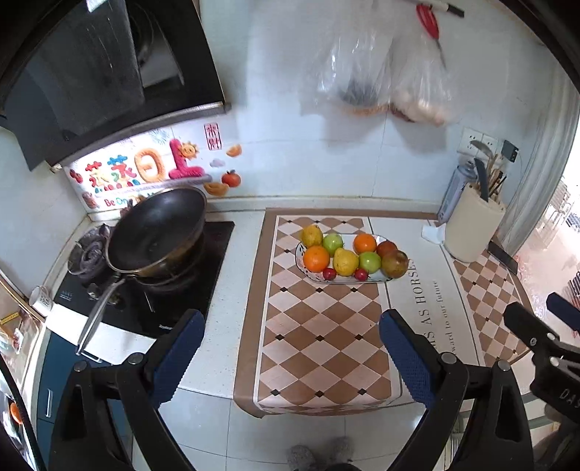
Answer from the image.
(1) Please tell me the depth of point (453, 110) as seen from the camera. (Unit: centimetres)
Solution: 36.9 centimetres.
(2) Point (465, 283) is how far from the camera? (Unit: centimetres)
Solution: 48.4 centimetres.
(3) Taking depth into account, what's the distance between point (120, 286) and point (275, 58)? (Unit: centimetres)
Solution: 74.5 centimetres.
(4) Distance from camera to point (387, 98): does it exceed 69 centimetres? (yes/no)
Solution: No.
